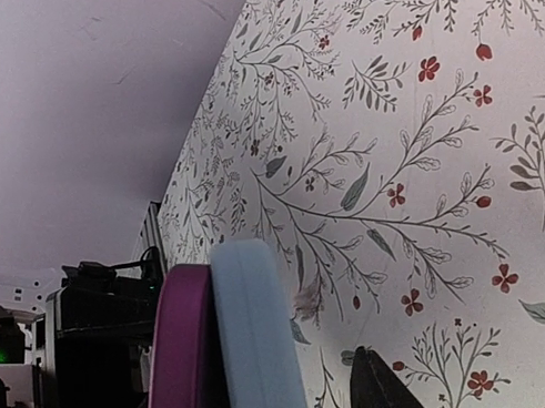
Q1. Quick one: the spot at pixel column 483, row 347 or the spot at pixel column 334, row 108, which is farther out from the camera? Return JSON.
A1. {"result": "spot at pixel column 334, row 108"}

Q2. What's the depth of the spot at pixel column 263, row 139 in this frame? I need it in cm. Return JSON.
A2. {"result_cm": 36.3}

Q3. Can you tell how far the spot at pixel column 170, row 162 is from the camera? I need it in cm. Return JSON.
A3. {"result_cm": 67.6}

